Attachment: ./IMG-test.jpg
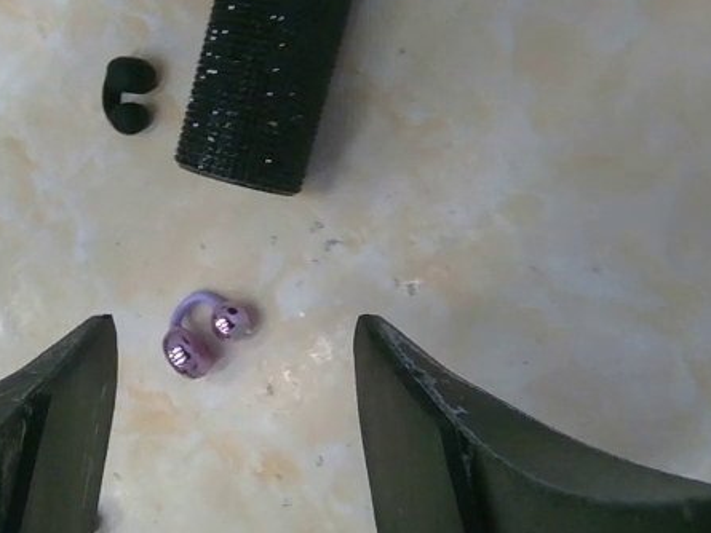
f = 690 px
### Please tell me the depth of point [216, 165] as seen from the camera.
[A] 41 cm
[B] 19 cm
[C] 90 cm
B

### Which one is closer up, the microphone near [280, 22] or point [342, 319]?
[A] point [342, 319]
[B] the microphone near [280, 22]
B

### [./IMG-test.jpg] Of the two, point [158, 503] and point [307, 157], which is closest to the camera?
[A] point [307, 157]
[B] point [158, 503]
A

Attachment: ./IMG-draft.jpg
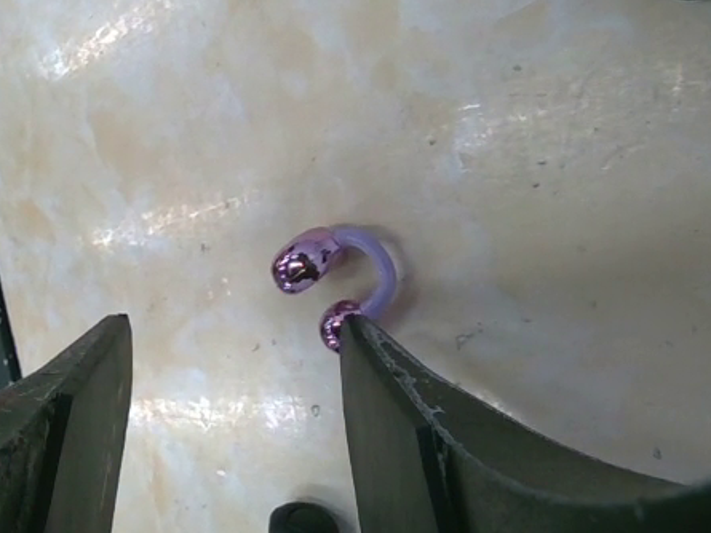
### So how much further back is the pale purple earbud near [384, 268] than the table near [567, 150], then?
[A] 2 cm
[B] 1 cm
A

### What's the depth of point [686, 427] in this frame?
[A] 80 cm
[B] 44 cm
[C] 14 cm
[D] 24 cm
C

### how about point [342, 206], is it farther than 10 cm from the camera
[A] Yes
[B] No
A

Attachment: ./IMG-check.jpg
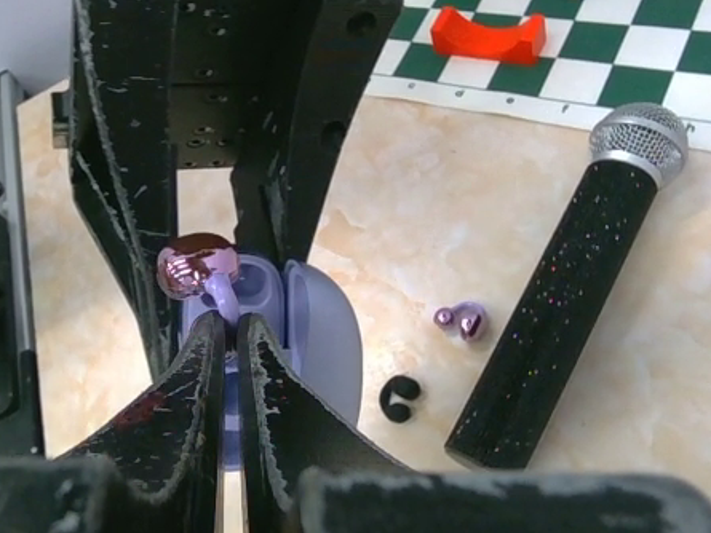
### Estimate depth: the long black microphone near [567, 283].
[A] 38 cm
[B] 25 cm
A

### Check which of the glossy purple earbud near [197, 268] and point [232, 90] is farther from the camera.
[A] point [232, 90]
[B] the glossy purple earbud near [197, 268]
A

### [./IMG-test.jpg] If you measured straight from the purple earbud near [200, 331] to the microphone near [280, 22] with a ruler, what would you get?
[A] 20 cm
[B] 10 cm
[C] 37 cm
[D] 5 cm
B

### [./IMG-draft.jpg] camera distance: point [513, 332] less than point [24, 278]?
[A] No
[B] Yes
B

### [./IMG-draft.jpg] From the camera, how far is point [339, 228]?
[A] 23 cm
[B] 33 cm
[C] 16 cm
C

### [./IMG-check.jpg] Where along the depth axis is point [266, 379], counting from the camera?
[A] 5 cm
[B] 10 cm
B

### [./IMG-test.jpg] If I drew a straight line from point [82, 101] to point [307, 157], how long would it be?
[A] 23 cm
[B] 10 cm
B

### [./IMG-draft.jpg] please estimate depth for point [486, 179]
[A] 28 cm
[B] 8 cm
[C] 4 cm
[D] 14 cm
D

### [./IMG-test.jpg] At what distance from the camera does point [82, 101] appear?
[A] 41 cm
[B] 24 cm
B

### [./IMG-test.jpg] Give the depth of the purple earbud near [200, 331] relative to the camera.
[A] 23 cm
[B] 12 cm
A

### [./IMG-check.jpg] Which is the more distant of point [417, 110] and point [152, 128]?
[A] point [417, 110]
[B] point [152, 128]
A

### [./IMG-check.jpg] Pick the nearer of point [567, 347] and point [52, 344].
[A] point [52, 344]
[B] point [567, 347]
B

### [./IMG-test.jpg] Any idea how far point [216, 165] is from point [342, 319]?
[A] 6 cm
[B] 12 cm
A

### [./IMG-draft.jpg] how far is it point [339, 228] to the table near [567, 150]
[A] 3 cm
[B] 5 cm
B

